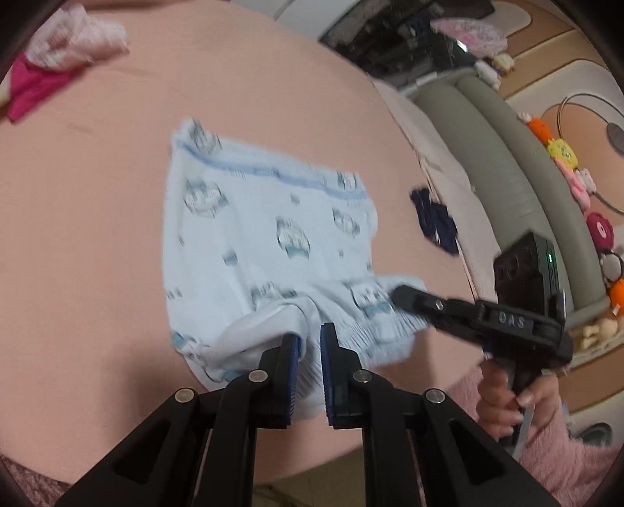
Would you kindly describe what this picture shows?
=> A gripper reaches toward a pale blue printed garment on a peach-coloured bed, while a hand holds another black gripper device at the right and colourful toys sit beyond the headboard.
Where along the depth axis is the point at (x=158, y=195), counting from the camera?
=> About 7.3 inches.
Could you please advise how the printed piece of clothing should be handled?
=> Grip the fabric gently, avoid snagging
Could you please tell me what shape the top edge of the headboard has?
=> It is a long edge that looks curved in this view.
